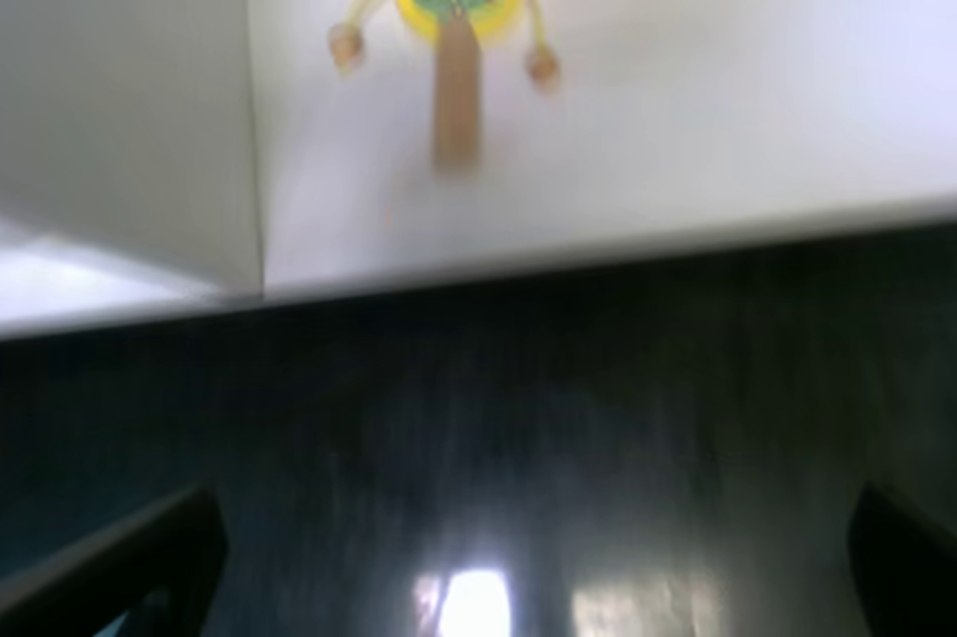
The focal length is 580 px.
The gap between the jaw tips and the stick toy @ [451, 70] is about 179mm.
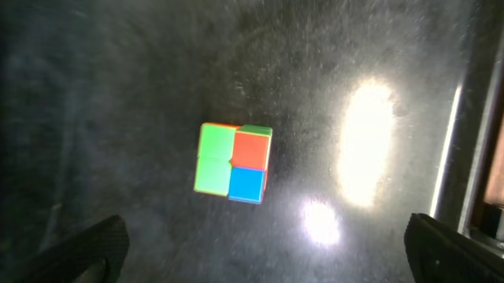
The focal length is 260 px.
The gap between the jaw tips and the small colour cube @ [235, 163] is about 93mm.
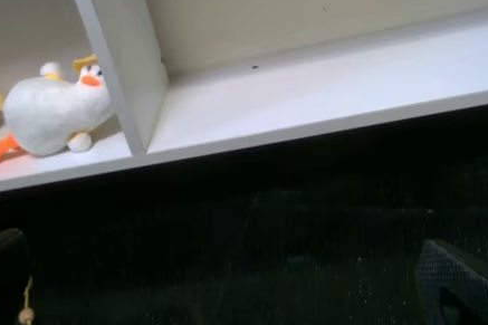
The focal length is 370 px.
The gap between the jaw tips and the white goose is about 274mm.
